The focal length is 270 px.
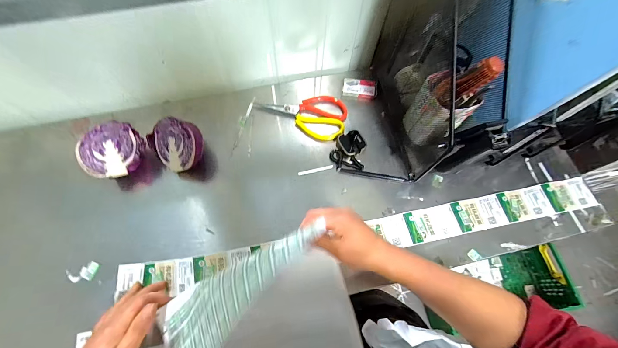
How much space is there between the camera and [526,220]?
48.4 centimetres

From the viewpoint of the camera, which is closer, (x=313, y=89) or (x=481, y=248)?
(x=481, y=248)

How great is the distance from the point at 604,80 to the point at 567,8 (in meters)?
0.099

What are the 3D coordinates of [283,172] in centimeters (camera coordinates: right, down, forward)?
(-4.8, -0.4, 51.5)

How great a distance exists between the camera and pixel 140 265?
450mm

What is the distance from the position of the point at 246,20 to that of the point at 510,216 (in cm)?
57.6

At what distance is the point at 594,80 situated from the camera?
1.071ft

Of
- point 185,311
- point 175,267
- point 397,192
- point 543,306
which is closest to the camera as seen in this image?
point 543,306

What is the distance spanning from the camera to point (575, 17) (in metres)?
0.311

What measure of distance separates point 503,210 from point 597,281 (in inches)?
60.38

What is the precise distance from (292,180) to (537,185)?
18.34 inches

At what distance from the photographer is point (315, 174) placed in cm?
51.2

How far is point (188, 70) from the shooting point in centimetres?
51.4

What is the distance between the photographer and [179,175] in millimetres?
523

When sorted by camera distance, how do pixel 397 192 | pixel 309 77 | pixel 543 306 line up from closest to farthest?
pixel 543 306, pixel 397 192, pixel 309 77

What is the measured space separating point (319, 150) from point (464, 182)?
1.007ft

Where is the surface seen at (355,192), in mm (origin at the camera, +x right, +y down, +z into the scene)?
(86, 34, 498)

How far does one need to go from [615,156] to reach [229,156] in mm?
686

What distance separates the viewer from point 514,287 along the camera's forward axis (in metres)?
1.378

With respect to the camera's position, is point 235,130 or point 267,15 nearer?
point 267,15

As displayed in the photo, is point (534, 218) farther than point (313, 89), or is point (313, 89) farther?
point (313, 89)

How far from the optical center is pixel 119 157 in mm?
470

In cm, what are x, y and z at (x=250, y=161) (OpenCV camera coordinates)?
(-11.3, -2.5, 52.3)
